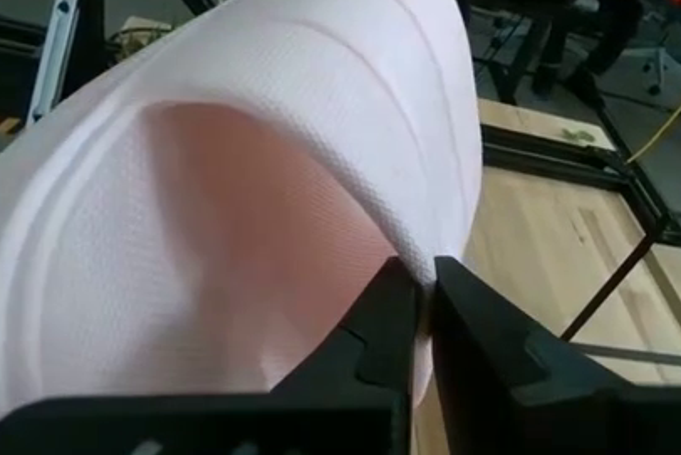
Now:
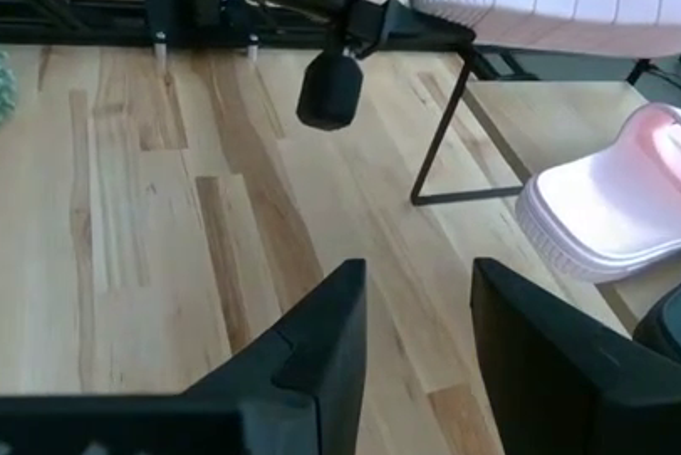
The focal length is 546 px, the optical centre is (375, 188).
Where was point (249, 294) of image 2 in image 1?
hidden
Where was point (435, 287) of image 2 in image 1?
hidden
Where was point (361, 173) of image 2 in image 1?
hidden
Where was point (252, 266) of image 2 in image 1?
hidden
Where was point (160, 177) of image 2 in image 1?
hidden
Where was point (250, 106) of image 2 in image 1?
hidden
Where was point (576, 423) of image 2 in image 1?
on the gripper
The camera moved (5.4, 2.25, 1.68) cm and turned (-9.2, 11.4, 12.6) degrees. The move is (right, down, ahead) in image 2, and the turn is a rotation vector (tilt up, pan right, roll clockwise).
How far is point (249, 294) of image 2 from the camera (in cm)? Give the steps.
Match in image 1: hidden, so can't triangulate
Depth by eye ≈ 43.4 cm
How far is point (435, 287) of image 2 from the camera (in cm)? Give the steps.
Match in image 1: hidden, so can't triangulate
Depth by eye ≈ 48.5 cm
